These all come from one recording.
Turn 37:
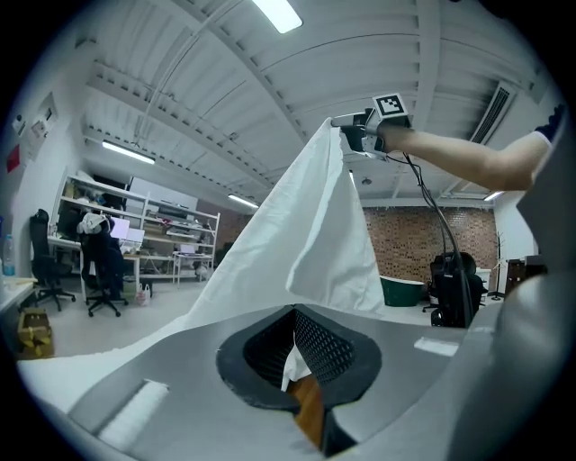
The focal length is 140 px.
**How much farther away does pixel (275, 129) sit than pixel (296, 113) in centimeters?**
Approximately 30 cm.

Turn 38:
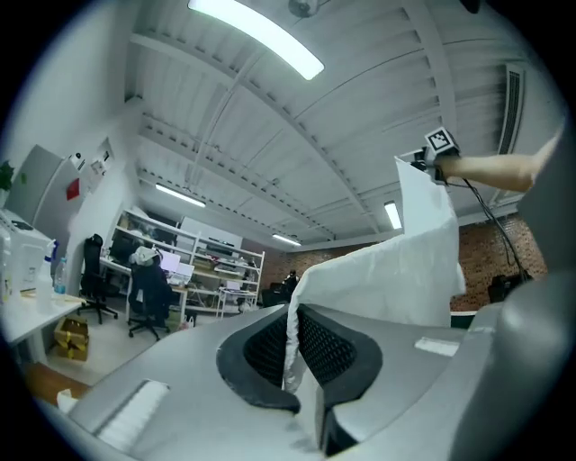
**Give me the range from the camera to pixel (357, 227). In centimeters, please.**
Roughly 370 cm from the viewpoint.

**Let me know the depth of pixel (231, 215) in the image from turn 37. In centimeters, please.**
I'd estimate 581 cm.

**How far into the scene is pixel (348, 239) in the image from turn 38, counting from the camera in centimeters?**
Estimated at 403 cm.

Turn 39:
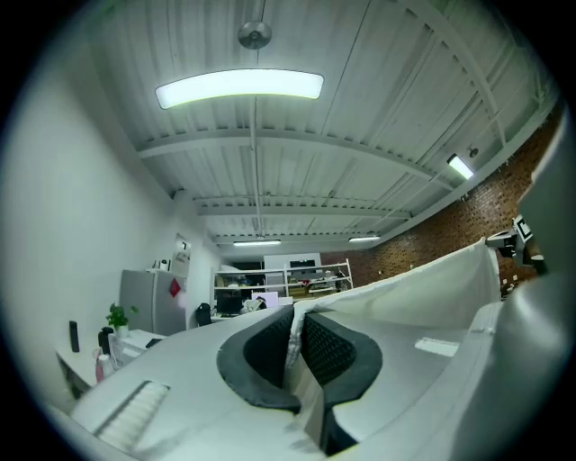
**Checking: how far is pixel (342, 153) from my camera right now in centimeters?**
About 137 cm.

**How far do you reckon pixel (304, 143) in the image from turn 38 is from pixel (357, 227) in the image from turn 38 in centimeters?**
Around 301 cm, point to point.

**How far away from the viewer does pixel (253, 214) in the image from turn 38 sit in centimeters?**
373 cm or so.

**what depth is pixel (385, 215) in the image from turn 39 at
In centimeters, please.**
I'd say 300 cm.

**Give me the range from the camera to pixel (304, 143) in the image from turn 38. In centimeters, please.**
About 144 cm from the camera.

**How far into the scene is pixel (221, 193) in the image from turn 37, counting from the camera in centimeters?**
Around 386 cm.

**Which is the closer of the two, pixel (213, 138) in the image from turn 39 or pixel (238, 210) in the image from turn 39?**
That's pixel (213, 138) in the image from turn 39.

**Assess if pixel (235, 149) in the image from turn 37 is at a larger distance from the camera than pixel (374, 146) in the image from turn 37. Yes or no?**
yes

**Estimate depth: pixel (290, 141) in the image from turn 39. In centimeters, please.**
120 cm, roughly.

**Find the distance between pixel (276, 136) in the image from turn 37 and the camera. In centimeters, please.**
191 cm.

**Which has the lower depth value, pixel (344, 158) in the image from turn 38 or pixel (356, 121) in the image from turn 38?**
Pixel (356, 121) in the image from turn 38 is nearer.

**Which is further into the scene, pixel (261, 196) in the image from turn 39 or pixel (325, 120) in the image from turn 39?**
That would be pixel (261, 196) in the image from turn 39.

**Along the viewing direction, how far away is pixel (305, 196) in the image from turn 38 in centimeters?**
Looks like 276 cm.

